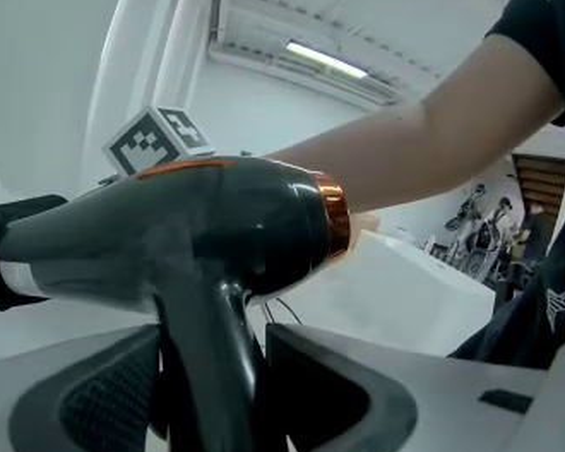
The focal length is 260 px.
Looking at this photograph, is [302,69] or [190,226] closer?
[190,226]

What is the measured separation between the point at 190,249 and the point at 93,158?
1.31 meters

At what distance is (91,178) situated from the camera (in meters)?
1.04

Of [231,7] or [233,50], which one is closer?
[231,7]

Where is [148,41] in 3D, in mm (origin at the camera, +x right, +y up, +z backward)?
(-607, 905, -956)

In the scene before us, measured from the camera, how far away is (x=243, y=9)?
97.43 inches

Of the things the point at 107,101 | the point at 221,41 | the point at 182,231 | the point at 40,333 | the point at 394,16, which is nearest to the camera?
the point at 182,231

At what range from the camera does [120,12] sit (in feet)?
2.71

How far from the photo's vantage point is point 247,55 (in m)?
3.79

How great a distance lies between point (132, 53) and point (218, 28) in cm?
286.3

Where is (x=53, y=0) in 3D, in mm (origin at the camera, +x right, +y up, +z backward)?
(-633, 680, -400)

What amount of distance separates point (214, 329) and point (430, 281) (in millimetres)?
2471

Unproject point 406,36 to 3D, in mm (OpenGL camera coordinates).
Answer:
(1641, 2203, -2702)

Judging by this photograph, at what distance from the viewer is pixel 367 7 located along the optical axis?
2325 millimetres

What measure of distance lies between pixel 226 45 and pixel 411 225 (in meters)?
4.61

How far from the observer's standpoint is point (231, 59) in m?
3.62

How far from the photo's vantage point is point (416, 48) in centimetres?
290.0

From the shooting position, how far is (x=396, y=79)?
3.77 metres

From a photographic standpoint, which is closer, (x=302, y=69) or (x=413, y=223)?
(x=302, y=69)

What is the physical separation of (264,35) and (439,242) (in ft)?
16.23

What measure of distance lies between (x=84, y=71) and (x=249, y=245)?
1.20 meters

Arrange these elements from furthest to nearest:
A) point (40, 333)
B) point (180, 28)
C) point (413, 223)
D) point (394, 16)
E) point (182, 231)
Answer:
point (413, 223) > point (394, 16) > point (180, 28) > point (40, 333) > point (182, 231)

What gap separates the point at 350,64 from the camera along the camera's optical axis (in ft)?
10.58
